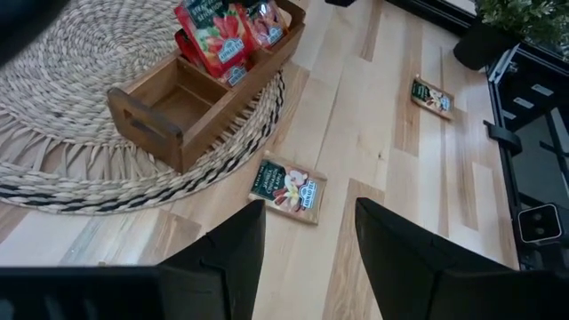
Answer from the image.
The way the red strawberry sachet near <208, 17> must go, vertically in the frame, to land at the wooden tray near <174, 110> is down.
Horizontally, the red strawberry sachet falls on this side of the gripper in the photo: left
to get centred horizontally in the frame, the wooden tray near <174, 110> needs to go right.
